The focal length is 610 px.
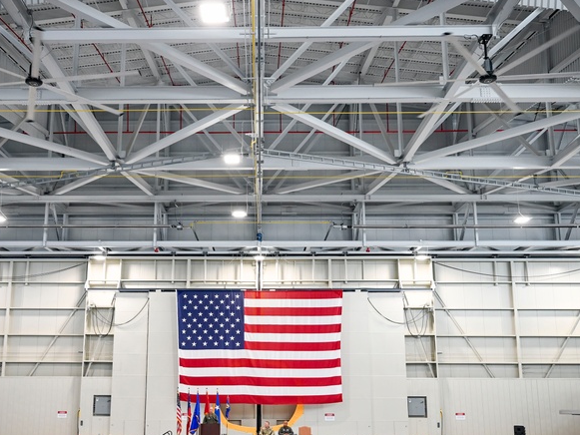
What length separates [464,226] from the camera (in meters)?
23.3

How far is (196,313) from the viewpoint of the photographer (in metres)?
24.1

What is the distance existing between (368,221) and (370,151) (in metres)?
10.3

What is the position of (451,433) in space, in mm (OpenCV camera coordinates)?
(6569, 8846, 25088)

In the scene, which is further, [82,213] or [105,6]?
[82,213]

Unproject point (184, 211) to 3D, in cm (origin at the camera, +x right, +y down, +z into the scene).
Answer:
(-457, -27, 2586)

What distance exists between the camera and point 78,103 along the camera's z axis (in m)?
12.5

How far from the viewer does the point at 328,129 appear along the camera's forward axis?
566 inches

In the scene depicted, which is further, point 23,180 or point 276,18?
point 23,180

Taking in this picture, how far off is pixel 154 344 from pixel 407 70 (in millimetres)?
14422

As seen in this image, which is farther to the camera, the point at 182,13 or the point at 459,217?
the point at 459,217

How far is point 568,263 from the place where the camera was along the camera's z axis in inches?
1064

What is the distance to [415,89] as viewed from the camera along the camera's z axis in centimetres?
1294

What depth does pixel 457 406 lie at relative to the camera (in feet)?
82.9

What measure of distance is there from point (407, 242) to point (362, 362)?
5.25 meters

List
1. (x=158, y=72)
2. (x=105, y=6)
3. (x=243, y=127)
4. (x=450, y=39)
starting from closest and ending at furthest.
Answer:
(x=450, y=39) → (x=105, y=6) → (x=158, y=72) → (x=243, y=127)

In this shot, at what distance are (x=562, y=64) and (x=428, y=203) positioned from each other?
12296mm

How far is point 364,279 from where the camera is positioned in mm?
26402

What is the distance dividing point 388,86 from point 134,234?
626 inches

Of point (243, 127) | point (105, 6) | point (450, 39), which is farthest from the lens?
point (243, 127)

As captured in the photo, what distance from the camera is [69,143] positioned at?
22549 millimetres

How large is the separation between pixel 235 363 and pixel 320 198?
753 centimetres

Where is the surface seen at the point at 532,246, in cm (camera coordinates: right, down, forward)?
(951, 118, 2471)
